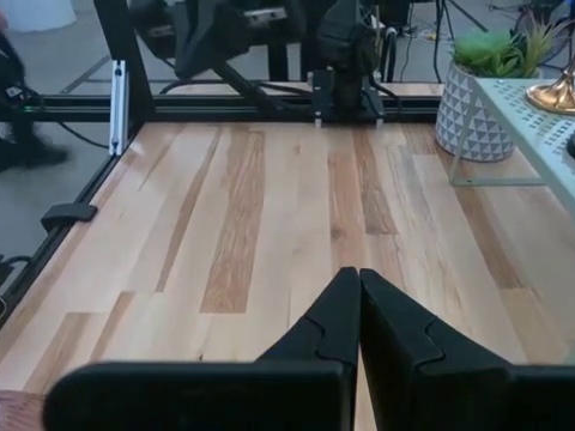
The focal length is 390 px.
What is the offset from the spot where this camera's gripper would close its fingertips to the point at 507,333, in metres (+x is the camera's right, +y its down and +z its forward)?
(0.190, 0.094, 0.245)

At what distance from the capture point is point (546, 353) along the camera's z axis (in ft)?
1.096

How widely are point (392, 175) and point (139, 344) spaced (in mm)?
387

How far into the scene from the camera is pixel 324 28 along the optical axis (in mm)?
613

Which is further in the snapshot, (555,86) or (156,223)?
(156,223)

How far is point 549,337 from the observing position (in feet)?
1.136

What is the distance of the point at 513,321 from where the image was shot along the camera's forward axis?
14.25 inches

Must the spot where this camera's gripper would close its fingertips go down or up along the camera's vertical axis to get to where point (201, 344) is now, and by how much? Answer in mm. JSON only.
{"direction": "down", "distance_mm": 99}

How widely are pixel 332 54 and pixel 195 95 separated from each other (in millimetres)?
274

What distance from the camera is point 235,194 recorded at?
53.6 cm

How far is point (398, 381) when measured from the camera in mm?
65

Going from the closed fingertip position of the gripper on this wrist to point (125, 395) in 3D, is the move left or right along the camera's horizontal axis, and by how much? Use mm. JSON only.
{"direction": "left", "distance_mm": 35}

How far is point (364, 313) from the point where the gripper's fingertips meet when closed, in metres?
0.023

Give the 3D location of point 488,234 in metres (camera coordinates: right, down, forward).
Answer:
(0.245, 0.023, 0.455)

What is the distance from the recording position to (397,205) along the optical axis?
504mm

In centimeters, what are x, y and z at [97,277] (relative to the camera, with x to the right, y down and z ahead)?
(-20.1, 6.6, 43.3)

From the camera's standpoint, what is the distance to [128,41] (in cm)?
62.0

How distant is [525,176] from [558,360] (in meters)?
0.303

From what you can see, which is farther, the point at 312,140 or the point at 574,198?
the point at 312,140

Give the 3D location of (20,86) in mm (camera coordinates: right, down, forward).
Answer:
(-455, -221, 708)

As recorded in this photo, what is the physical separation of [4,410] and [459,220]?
0.480m

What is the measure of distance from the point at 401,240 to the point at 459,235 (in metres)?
0.072

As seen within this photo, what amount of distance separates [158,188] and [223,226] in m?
0.129

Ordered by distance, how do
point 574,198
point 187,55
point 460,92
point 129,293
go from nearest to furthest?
point 574,198 < point 187,55 < point 129,293 < point 460,92

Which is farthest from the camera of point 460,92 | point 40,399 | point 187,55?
point 460,92

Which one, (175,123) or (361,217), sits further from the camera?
(175,123)

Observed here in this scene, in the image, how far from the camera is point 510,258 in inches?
16.71
